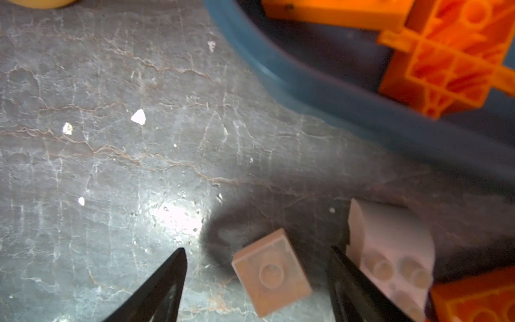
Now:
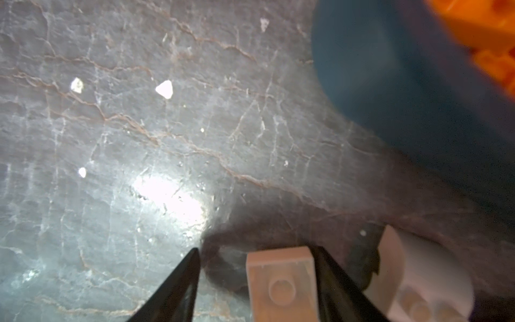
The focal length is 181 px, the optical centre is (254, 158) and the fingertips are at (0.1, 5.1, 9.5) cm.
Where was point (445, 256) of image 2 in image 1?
[408, 218]
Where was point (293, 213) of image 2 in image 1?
[265, 203]
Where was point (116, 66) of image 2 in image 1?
[96, 106]
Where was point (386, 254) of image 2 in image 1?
[353, 226]
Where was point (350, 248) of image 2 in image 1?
[323, 226]
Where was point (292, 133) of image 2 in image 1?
[252, 133]
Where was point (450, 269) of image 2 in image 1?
[411, 228]
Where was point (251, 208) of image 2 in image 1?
[227, 205]
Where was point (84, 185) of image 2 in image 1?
[84, 212]
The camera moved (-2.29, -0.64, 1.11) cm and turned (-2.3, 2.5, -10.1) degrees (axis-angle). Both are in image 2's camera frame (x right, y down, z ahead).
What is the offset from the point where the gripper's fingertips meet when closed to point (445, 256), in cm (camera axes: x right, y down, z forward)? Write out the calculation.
Same point in image 1: (408, 218)
Lens distortion: small
With the camera's turn undone = (408, 218) rotated by (2.3, -2.5, 10.1) degrees = (381, 232)
Shift in x = 381 - 445 = -64 px
Pixels from centre = 381 - 254 = 127 px
Depth = (focal length * move right - pixels from centre * move ahead) / shift = (181 * (-2.29) - 127 * 1.11) / (-64) = (-414.49 - 140.97) / (-64) = -555.46 / (-64) = 8.7 cm
Right of the camera ≈ 9.3 cm
Down from the camera ≈ 4.4 cm
From the fingertips = (right, down, depth) - fingertips = (9.3, 4.4, 8.7) - (0.1, 5.1, 9.5) = (9.2, -0.7, -0.8) cm
Would the fingertips close on that exact spot? no
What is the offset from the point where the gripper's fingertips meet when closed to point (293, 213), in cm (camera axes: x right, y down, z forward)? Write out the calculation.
Same point in image 1: (265, 203)
Lens distortion: small
With the camera's turn undone = (265, 203) rotated by (2.3, -2.5, 10.1) degrees = (250, 196)
Shift in x = 250 - 293 = -43 px
Pixels from centre = 250 - 254 = -4 px
Depth = (focal length * move right - pixels from centre * move ahead) / shift = (181 * (-2.29) - (-4) * 1.11) / (-43) = (-414.49 - (-4.44)) / (-43) = -410.05 / (-43) = 9.5 cm
Right of the camera ≈ 2.1 cm
Down from the camera ≈ 2.7 cm
From the fingertips = (right, down, depth) - fingertips = (2.1, 2.7, 9.5) - (0.1, 5.1, 9.5) = (2.0, -2.4, 0.0) cm
Would the fingertips close on that exact spot? no
